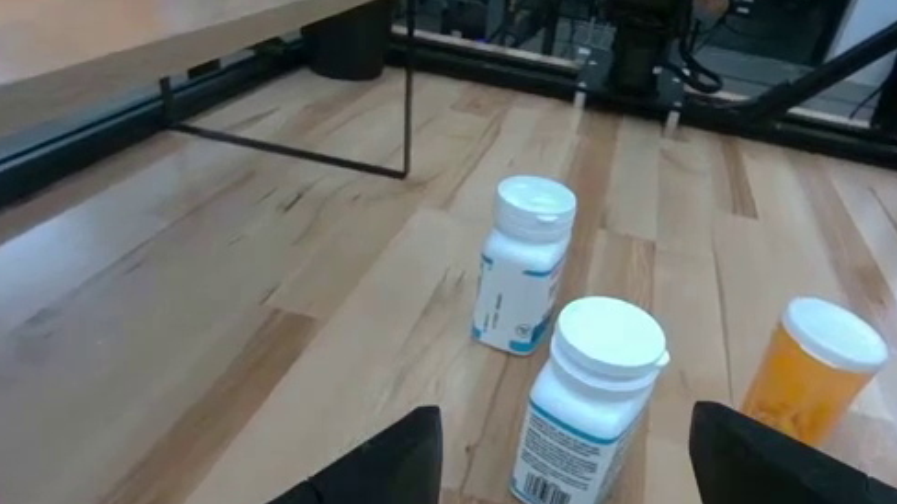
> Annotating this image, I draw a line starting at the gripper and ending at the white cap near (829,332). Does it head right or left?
right
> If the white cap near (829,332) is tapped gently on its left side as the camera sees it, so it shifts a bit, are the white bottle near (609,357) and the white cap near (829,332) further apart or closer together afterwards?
further apart
